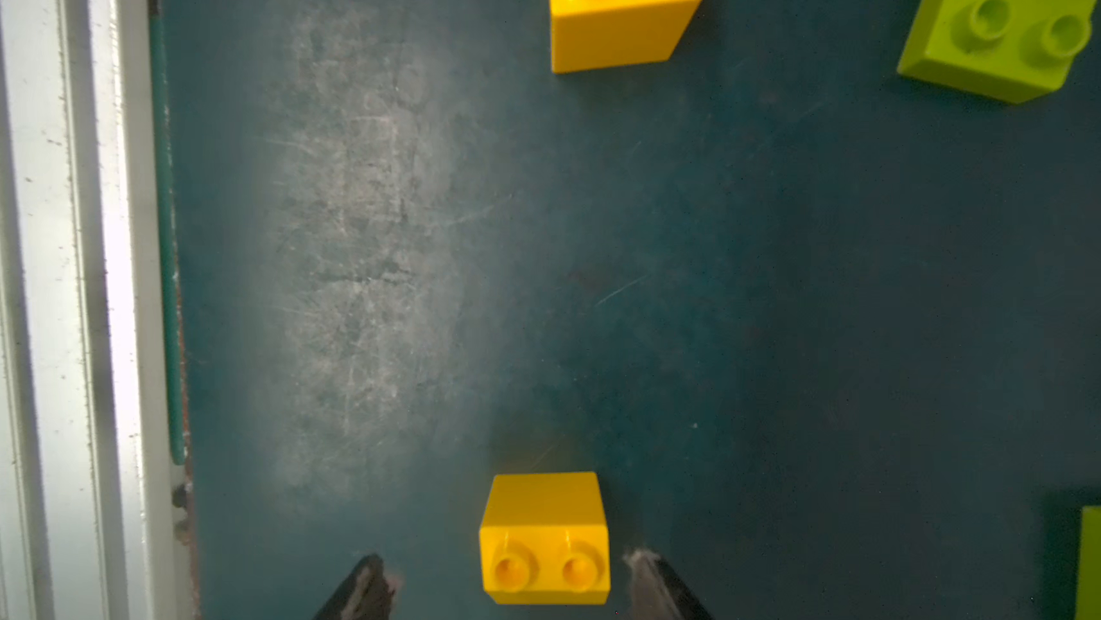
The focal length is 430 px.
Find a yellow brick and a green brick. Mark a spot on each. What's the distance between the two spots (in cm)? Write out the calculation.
Yellow brick: at (542, 526), depth ≈ 10.0 cm
Green brick: at (1000, 31), depth ≈ 10.0 cm
Gap in the image plane ≈ 15.1 cm
Depth gap = 10.0 − 10.0 = 0.0 cm
Distance = √(gap in the image plane² + depth gap²) = √(15.1² + 0.0²) = 15.1 cm
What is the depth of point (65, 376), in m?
0.14
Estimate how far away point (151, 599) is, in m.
0.15
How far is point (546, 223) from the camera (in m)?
0.12
